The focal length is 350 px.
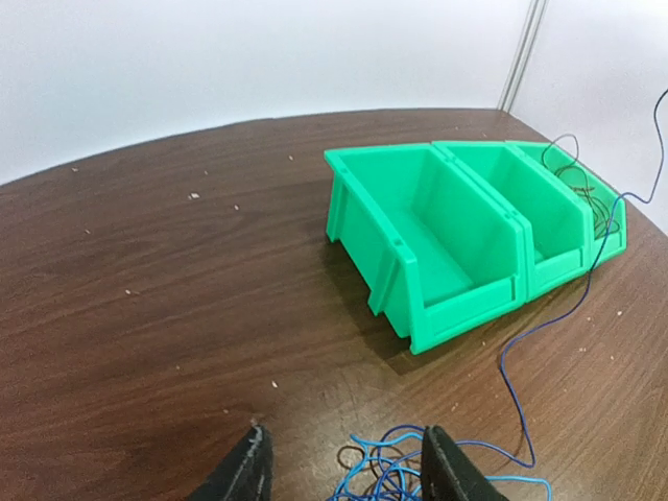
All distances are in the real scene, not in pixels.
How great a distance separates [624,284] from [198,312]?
492 mm

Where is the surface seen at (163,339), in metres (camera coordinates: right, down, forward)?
(-0.136, 0.060, 0.240)

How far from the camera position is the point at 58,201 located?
1.088 feet

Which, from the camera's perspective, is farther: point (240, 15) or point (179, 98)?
point (179, 98)

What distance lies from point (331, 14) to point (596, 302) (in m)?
0.559

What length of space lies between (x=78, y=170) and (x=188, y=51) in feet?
0.752

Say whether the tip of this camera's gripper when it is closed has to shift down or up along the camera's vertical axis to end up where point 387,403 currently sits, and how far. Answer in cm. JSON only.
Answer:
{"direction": "down", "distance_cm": 4.6}

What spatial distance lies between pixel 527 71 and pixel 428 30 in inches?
13.27

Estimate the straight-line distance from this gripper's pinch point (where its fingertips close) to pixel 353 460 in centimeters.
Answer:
13.0

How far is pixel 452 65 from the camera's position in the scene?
25.54 inches

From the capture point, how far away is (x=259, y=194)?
1.239 feet

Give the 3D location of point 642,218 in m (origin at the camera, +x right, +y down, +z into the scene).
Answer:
(0.578, -0.081, 0.504)

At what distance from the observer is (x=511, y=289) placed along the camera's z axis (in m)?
0.267

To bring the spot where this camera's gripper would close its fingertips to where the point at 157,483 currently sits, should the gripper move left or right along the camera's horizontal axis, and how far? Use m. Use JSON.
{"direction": "left", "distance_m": 0.116}

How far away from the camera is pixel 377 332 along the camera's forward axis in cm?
27.2

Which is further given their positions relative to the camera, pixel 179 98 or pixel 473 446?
pixel 179 98

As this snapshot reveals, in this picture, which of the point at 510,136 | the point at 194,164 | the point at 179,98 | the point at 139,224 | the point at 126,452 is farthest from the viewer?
the point at 510,136

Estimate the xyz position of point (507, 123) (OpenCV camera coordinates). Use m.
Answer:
(0.369, -0.306, 0.686)

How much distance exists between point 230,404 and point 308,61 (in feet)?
1.711

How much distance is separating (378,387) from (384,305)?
0.215ft

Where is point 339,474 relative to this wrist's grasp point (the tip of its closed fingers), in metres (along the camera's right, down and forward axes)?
(-0.003, 0.080, 0.099)

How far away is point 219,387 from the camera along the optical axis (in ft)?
0.727

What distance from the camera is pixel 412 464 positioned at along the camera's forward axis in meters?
0.200

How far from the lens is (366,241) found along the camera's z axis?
284mm

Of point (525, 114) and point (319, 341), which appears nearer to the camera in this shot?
point (319, 341)

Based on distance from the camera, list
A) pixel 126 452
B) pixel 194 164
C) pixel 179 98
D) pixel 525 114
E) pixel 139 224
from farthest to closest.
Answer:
pixel 525 114 > pixel 179 98 > pixel 194 164 > pixel 139 224 > pixel 126 452

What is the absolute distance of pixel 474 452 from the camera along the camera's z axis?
8.18 inches
